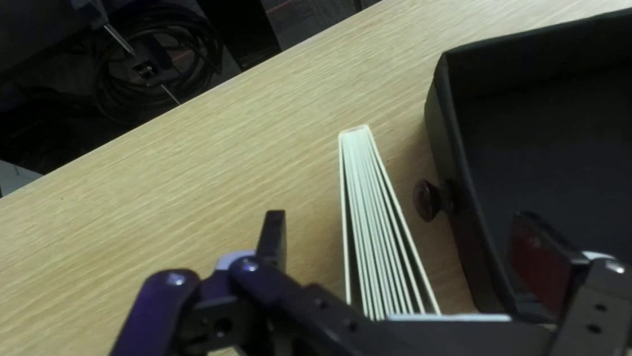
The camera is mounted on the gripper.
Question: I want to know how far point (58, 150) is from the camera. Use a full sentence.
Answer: Measured from the camera, point (58, 150) is 0.848 m away.

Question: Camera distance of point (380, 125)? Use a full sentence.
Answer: The camera sees point (380, 125) at a depth of 0.268 m.

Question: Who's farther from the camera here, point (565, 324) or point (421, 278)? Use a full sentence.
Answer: In this photo, of point (565, 324) and point (421, 278), the more distant one is point (421, 278).

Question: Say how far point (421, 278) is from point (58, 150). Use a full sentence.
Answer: A string stretched from point (421, 278) to point (58, 150) would measure 0.900 m.

